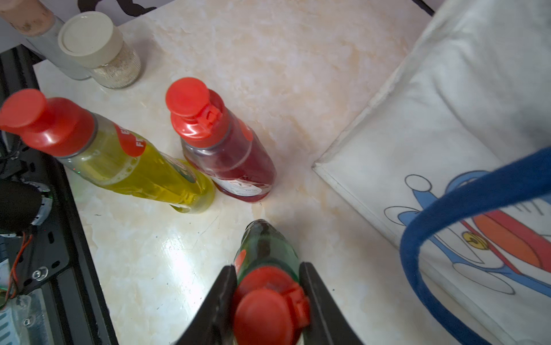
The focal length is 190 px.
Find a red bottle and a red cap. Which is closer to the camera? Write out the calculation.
Red bottle: at (222, 147), depth ~ 11.8 cm
Red cap: at (199, 118), depth ~ 9.3 cm
Depths: 9.3 < 11.8
Closer: red cap
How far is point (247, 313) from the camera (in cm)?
7.0
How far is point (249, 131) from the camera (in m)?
0.140
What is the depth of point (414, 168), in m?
0.177
